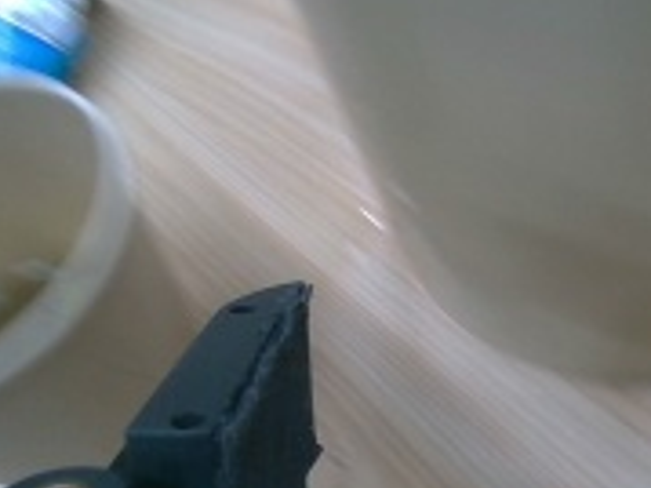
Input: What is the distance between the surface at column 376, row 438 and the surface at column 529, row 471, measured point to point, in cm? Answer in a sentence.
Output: Measured point to point, the surface at column 376, row 438 and the surface at column 529, row 471 are 3.7 cm apart.
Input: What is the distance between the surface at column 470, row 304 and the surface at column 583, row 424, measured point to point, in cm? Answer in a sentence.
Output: Measured point to point, the surface at column 470, row 304 and the surface at column 583, row 424 are 3.9 cm apart.
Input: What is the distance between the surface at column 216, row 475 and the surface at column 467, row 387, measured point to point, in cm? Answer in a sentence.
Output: Measured point to point, the surface at column 216, row 475 and the surface at column 467, row 387 are 13.4 cm apart.
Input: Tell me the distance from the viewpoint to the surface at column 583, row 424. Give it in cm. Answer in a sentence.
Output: From where the picture was taken, the surface at column 583, row 424 is about 17.9 cm away.
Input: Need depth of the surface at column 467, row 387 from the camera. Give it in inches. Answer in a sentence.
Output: The estimated depth of the surface at column 467, row 387 from the camera is 7.5 in.
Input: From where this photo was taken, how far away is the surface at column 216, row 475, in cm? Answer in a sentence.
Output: The z-distance from the camera to the surface at column 216, row 475 is 6.6 cm.
